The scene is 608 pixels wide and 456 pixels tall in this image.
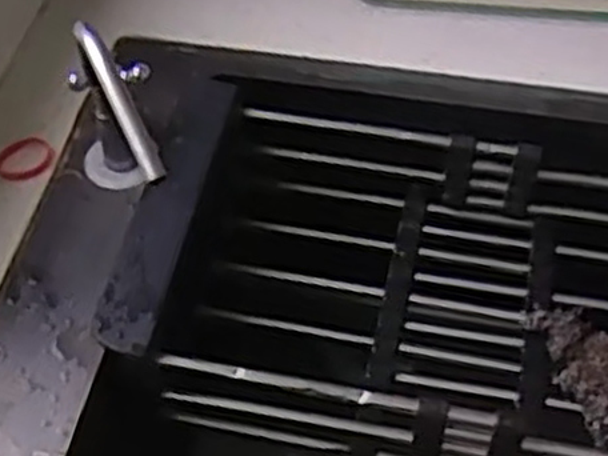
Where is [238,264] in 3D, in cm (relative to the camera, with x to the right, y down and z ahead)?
(-4.2, 2.3, 61.7)

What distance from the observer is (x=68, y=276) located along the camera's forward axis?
20.49 inches

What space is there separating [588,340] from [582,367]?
0.060 ft

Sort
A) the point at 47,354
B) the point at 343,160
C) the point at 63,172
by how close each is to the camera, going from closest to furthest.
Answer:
the point at 47,354 → the point at 63,172 → the point at 343,160

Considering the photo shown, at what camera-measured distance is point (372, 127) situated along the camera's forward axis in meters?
0.599

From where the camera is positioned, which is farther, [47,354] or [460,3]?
[460,3]

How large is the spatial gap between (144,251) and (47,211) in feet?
0.218

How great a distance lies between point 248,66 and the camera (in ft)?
2.029

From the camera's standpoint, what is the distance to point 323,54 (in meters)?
0.622

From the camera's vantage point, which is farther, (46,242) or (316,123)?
(316,123)

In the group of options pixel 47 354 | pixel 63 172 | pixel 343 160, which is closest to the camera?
pixel 47 354

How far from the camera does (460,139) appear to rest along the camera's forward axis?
1.948 ft

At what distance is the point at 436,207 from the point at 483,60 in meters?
0.097

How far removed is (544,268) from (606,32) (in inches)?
6.13

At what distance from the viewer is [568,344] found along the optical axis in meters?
0.565

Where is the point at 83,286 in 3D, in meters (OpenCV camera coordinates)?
(-0.118, 0.031, 0.516)

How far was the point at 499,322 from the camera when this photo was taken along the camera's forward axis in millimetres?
590

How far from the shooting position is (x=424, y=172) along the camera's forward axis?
622 millimetres

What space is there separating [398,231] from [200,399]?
180 millimetres

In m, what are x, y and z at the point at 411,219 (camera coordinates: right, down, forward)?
(0.069, -0.006, 0.636)

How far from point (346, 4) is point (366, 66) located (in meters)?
0.051

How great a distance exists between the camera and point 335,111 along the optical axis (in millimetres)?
604

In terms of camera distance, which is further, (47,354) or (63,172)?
(63,172)
